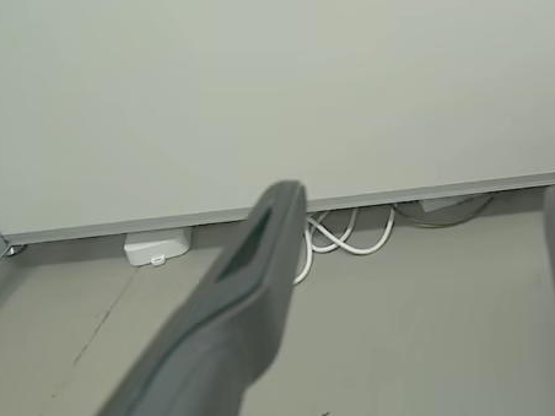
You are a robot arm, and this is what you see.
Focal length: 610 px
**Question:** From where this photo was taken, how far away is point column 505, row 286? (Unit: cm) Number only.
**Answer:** 72.5

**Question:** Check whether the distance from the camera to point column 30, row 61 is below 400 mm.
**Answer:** Nope

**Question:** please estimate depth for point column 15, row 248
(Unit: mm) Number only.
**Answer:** 1058

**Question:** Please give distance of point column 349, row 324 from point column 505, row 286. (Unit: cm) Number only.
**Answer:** 20.2

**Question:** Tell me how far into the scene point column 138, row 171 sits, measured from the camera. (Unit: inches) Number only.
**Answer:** 35.4

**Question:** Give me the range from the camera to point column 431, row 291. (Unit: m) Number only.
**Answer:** 0.760

